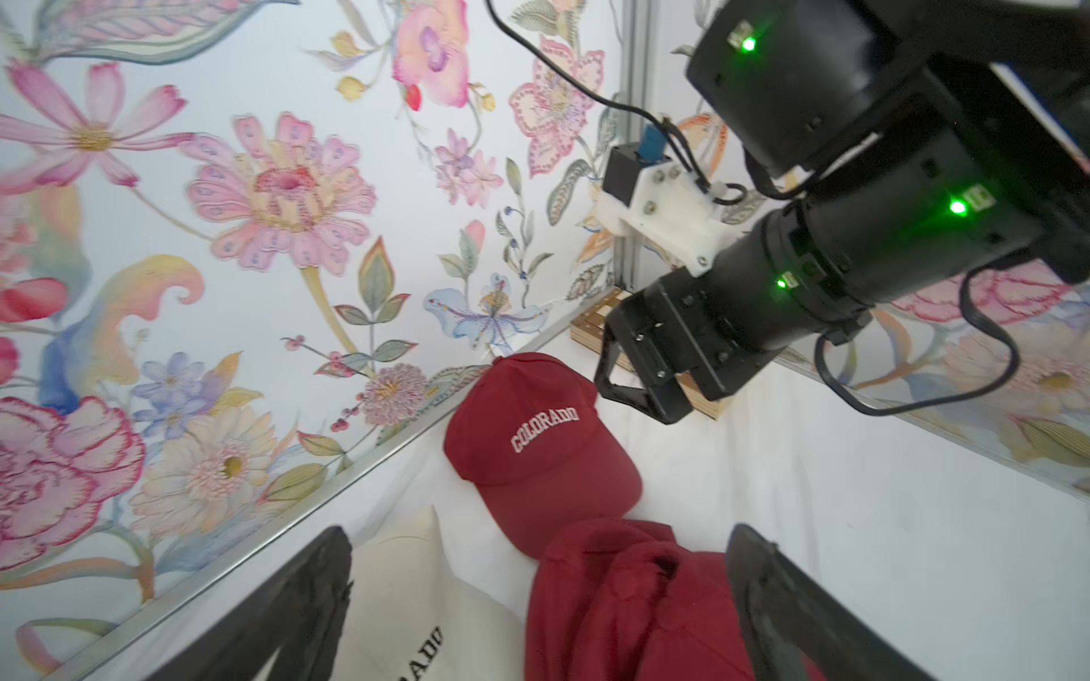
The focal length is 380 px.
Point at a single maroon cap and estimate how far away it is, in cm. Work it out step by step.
Location: (538, 435)
Edge pixels: (472, 483), (599, 417)
Apparent size = √((599 − 472)² + (483 − 417)²) = 143 px
Actual size ≈ 16.0 cm
Depth = focal length × actual size ÷ apparent size = 380 × 16.0 ÷ 143 = 42.5 cm
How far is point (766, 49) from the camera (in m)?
0.126
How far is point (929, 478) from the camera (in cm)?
39.5
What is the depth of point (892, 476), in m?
0.400
